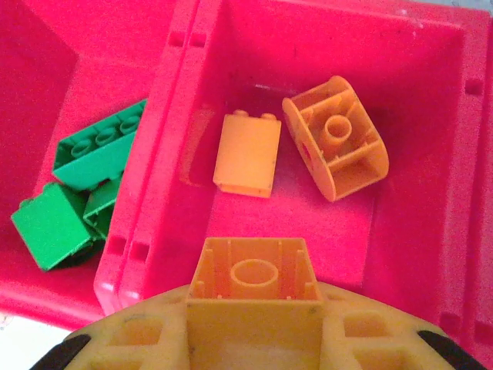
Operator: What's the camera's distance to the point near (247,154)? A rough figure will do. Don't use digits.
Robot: six inches
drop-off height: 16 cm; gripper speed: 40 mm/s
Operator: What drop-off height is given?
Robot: The drop-off height is 16 cm.
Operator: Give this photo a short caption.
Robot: Toy bricks sorted in bins
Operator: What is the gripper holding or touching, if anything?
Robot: An orange toy brick
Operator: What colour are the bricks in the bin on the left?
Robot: Green
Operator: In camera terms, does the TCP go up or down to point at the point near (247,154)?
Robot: up
